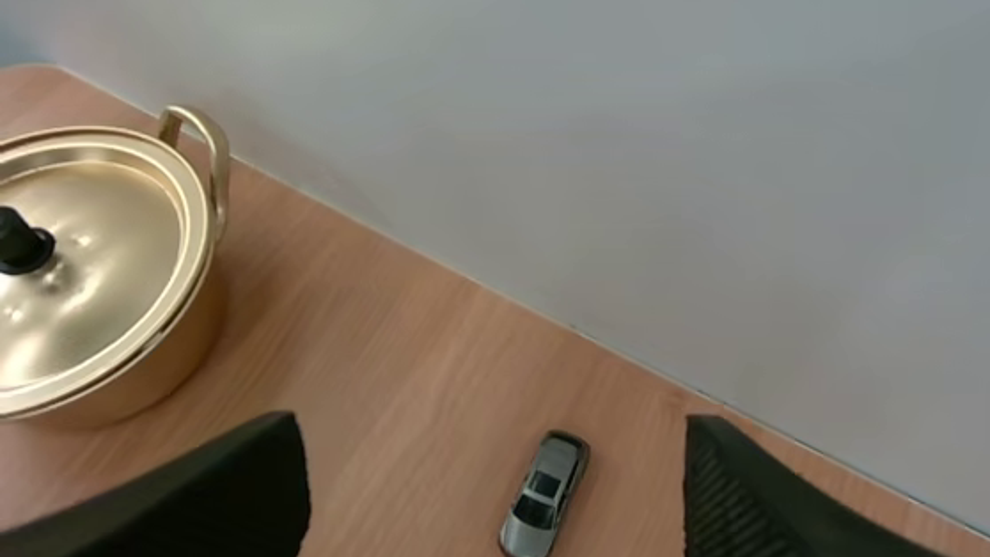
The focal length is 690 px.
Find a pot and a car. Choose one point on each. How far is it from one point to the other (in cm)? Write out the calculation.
Pot: at (112, 226), depth ≈ 35.3 cm
Car: at (557, 469), depth ≈ 34.2 cm
Difference in the image plane ≈ 26.1 cm
Depth difference = 35.3 − 34.2 = 1.1 cm
Distance = √(difference in the image plane² + depth difference²) = √(26.1² + 1.1²) = 26.1 cm
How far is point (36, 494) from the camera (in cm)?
35.0
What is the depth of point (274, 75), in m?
0.351
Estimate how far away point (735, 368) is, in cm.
34.4
